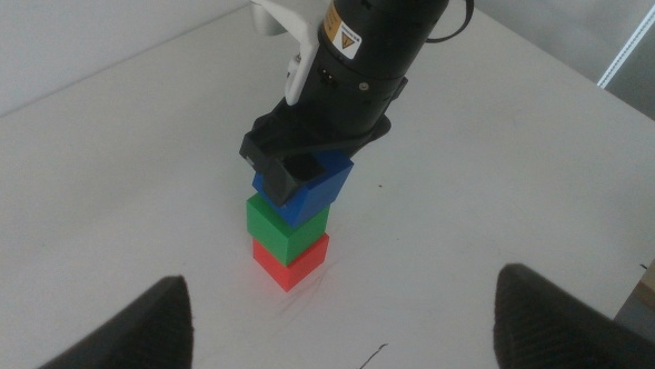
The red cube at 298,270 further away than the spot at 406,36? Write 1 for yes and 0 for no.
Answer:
1
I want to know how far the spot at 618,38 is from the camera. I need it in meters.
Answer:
0.785 meters.
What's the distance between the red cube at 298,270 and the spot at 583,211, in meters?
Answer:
0.339 meters.
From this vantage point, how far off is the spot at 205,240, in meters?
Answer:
0.524 meters.
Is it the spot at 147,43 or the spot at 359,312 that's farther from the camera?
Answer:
The spot at 147,43.
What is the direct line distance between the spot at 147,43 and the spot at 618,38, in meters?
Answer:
0.700 meters.
